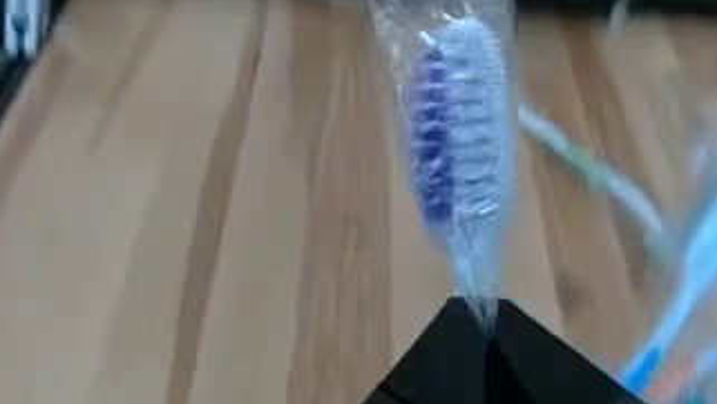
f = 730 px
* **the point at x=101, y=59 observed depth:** 48.9 cm.
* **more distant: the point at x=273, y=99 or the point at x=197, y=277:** The point at x=273, y=99.
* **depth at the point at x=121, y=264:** 37.5 cm.
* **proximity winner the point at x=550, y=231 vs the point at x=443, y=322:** The point at x=443, y=322.
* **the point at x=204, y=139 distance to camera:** 44.2 cm.
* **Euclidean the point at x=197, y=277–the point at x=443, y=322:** 29.3 cm.
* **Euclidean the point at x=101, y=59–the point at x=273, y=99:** 11.9 cm.
